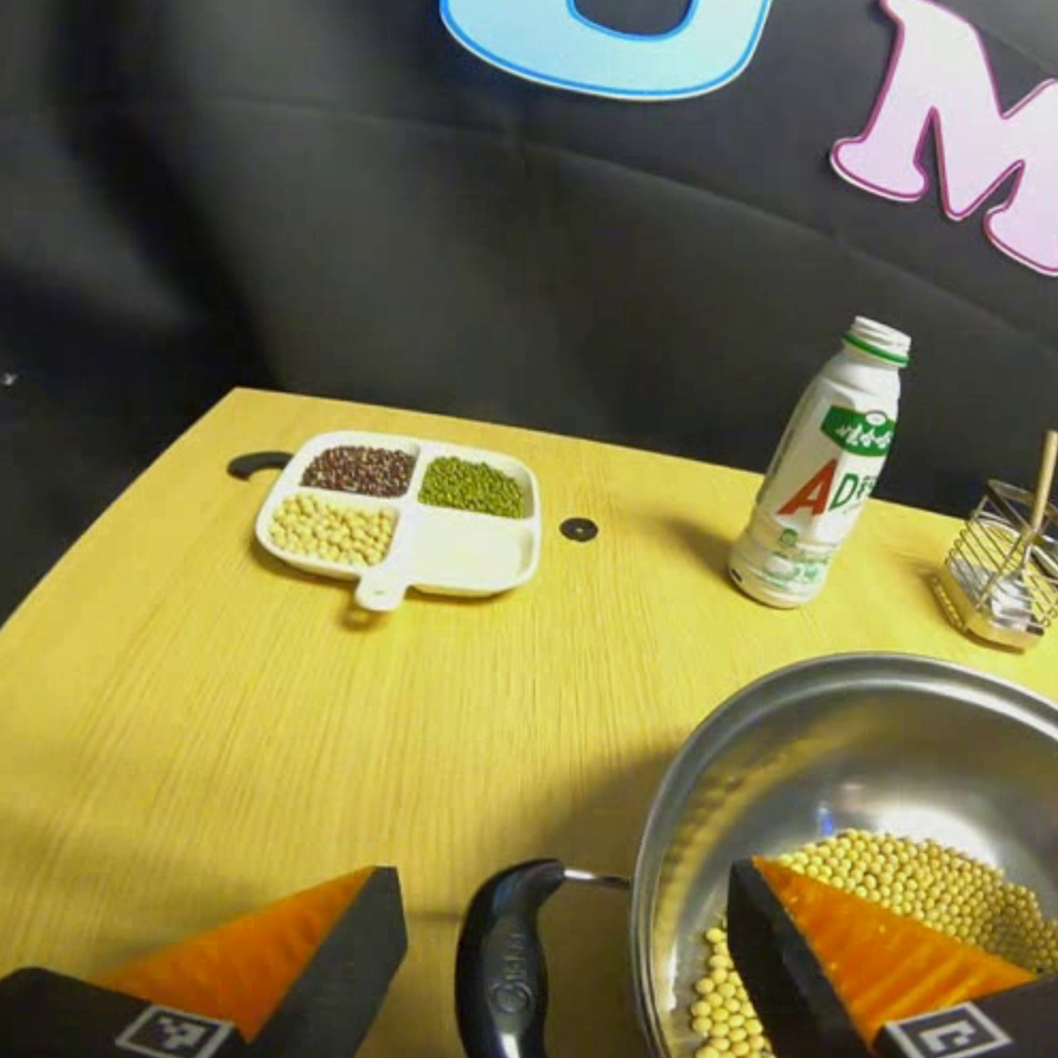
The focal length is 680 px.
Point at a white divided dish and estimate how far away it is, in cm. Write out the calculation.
Pixel: (459, 549)
Edge pixels: (260, 506), (539, 543)
Apparent span = √((539 − 260)² + (543 − 506)²) = 281 px
Real span ≈ 16.5 cm
Depth = focal length × real span / apparent span = 680 × 16.5 / 281 = 39.9 cm
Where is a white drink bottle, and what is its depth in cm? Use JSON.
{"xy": [847, 410], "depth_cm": 35.7}
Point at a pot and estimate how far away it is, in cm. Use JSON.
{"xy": [867, 741], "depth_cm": 26.2}
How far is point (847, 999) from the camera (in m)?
0.083
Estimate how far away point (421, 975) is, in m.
0.179
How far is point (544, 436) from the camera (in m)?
0.589
